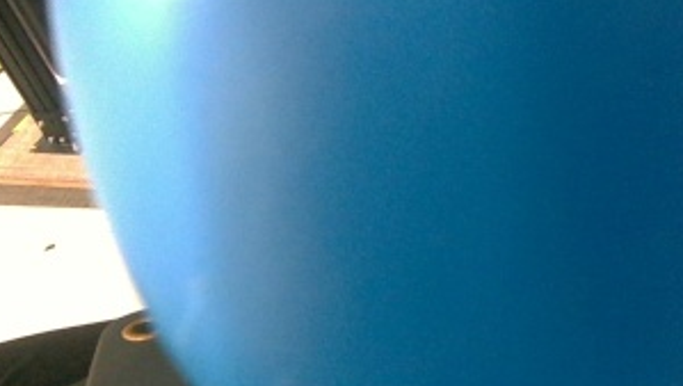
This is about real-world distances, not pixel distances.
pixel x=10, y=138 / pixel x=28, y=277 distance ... 2 feet
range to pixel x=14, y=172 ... 5 feet
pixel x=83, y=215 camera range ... 5 feet
